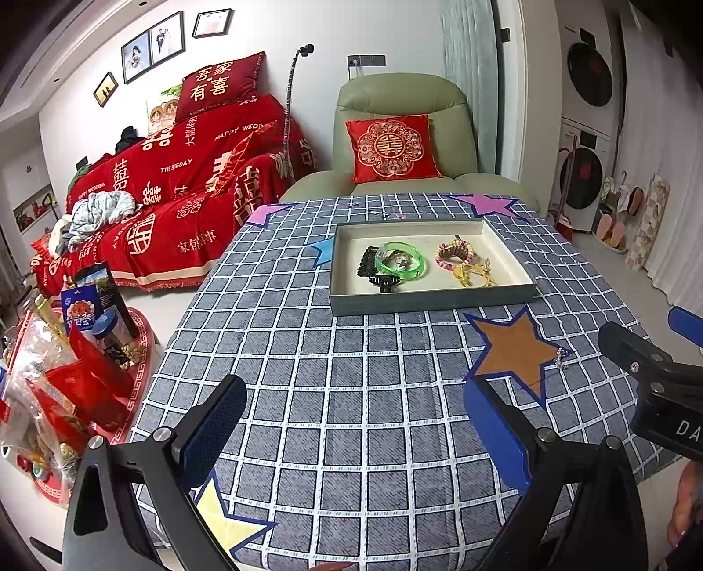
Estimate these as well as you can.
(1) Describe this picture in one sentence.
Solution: Black robot grippers with blue pads reach over a table with a checked cloth and a tray of small accessories, in a living room with a red-covered sofa and a green armchair.
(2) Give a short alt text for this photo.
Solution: Robot grippers at a checked table in a living room
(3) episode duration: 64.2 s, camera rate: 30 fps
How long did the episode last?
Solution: The episode lasted 64.2 seconds.
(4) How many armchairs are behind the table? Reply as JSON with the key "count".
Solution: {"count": 1}
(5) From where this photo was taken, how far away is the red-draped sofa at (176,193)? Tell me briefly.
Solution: 1447mm, roughly.
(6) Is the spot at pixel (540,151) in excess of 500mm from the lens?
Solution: yes
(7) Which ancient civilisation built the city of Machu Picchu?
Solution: The Inca
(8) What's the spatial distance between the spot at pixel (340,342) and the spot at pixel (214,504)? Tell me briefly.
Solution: I'd say 230mm.
